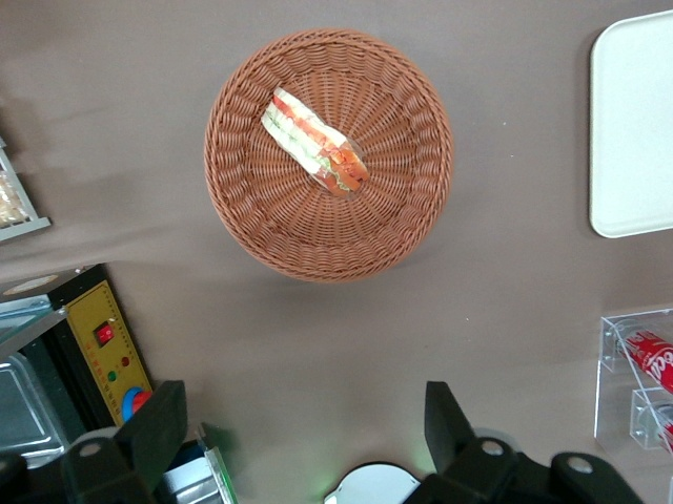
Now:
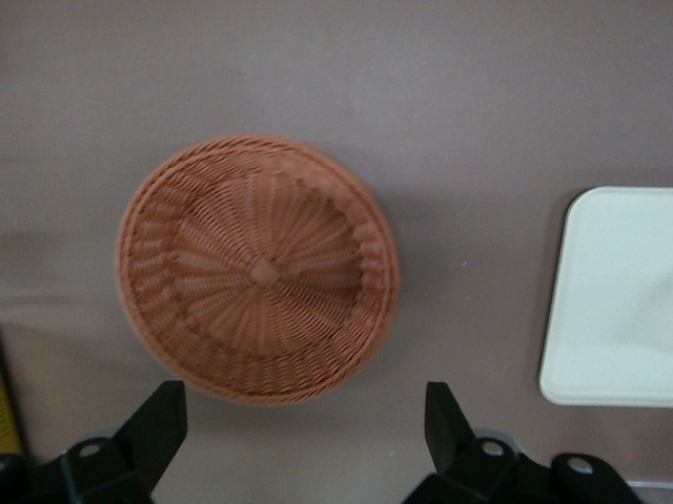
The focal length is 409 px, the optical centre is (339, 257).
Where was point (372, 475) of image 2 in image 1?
[453, 342]
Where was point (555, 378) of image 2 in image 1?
[606, 215]
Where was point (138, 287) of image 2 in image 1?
[227, 193]
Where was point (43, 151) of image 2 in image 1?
[122, 96]
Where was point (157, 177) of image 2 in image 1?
[229, 87]
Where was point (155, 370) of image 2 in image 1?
[246, 279]
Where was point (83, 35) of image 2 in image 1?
out of view
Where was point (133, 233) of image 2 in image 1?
[216, 143]
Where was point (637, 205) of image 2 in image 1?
[658, 30]
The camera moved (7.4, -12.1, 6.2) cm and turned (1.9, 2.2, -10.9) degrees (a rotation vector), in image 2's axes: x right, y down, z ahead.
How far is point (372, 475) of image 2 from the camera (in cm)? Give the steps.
Same point in image 1: (453, 342)
Lens distortion: small
Corrected for the turn = (453, 342) rotated by (-1.9, -2.2, 10.9) degrees = (418, 374)
Parallax in y = 374 - 475 = -101 px
Pixels from centre = 374 - 257 = 117 px
Depth = (focal length * move down - pixels from centre * move ahead) / parallax = (409 * (-12.1) - 117 * 6.2) / (-101) = (-4948.9 - 725.4) / (-101) = -5674.3 / (-101) = 56.2 cm
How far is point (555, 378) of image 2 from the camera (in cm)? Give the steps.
Same point in image 1: (606, 215)
Lens distortion: small
Corrected for the turn = (606, 215) rotated by (-1.9, -2.2, 10.9) degrees = (586, 278)
Parallax in y = 278 - 378 = -100 px
Pixels from centre = 278 - 257 = 21 px
Depth = (focal length * move down - pixels from centre * move ahead) / parallax = (409 * (-12.1) - 21 * 6.2) / (-100) = (-4948.9 - 130.2) / (-100) = -5079.1 / (-100) = 50.8 cm
